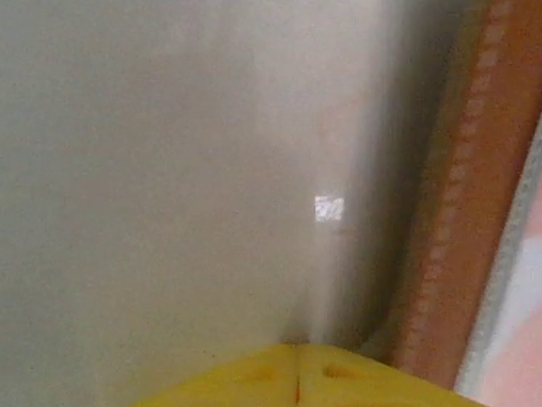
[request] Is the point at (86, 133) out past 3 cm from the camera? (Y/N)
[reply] Y.
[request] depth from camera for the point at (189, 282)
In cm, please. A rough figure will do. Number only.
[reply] 7
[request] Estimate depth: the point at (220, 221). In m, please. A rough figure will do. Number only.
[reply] 0.07
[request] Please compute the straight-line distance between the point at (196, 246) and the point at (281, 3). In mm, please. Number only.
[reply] 31
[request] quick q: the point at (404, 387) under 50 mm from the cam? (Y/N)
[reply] N.
